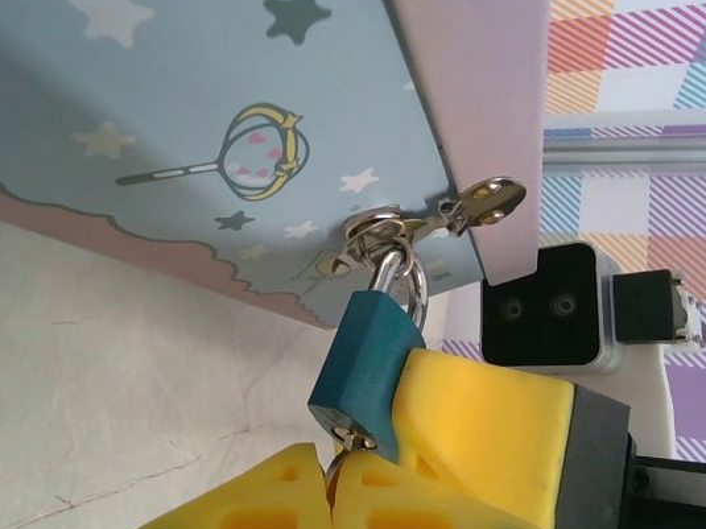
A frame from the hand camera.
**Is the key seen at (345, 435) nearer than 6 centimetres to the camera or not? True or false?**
False

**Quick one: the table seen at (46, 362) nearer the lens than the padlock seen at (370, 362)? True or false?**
False

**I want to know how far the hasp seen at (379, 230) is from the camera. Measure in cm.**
10.4 centimetres, roughly.

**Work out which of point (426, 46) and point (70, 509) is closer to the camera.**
That's point (426, 46).

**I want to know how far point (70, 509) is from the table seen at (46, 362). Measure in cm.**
Roughly 4.5 centimetres in a straight line.

